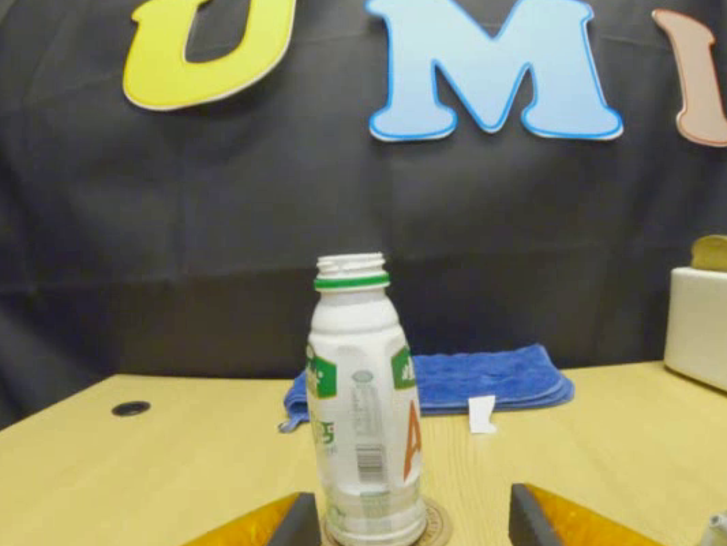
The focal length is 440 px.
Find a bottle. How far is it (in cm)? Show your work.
Location: (364, 408)
Endpoints: (308, 409), (418, 399)
Apparent span = √((418 - 308)² + (409 - 399)²) = 110 px
Real span ≈ 5.7 cm
Distance from the camera = focal length × real span / apparent span = 440 × 5.7 / 110 = 22.8 cm
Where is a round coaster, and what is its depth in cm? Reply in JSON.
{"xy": [437, 531], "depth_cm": 25.9}
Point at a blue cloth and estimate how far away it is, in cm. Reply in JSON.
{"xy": [516, 374], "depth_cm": 52.3}
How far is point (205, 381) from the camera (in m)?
0.616
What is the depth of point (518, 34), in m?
0.548
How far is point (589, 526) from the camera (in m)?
0.104
